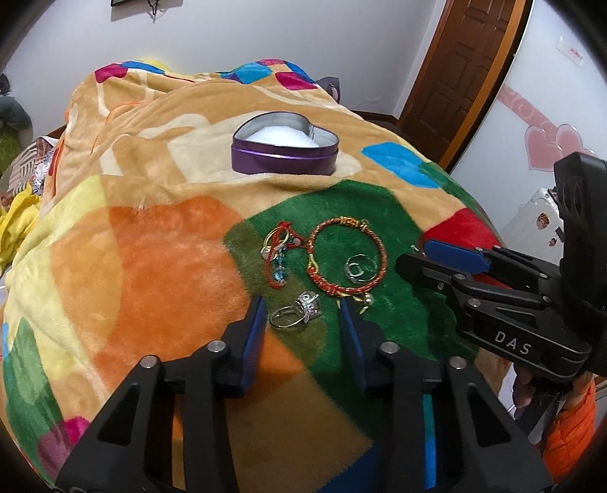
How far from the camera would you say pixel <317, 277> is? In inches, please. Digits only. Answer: 5.5
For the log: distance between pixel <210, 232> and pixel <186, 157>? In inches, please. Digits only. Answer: 4.3
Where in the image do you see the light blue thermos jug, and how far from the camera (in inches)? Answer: not visible
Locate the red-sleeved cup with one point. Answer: no red-sleeved cup in this image
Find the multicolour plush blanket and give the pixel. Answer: <159, 258>
